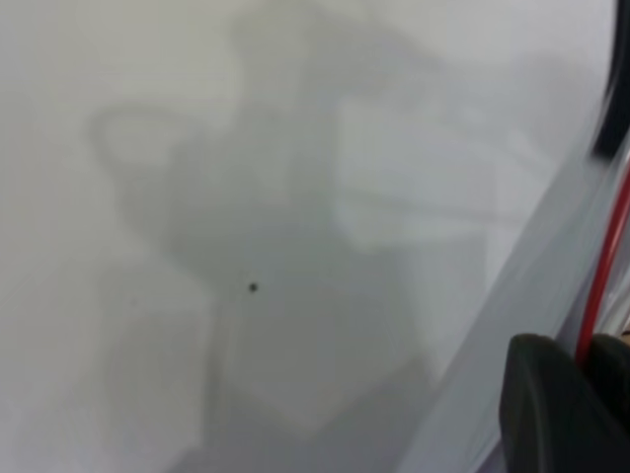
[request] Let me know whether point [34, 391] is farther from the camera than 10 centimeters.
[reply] yes
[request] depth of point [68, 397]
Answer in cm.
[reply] 26.1
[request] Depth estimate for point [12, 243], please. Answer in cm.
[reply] 27.2
